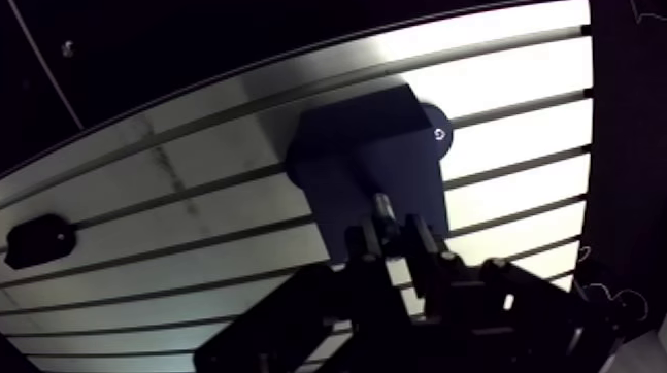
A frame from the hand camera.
**Question:** Give me the range from the camera to the point at 638,90. Use cm. Digits only.
**Answer:** 124

**Question:** the depth at the point at 548,246, in cm? Digits only.
**Answer:** 34

**Question:** Need the closer of the point at 149,324 and the dark blue block @ 366,159 to the camera.
**Answer:** dark blue block @ 366,159

**Question:** I'd like the distance from the camera to the point at 577,292. Use cm. Digits only.
**Answer:** 180

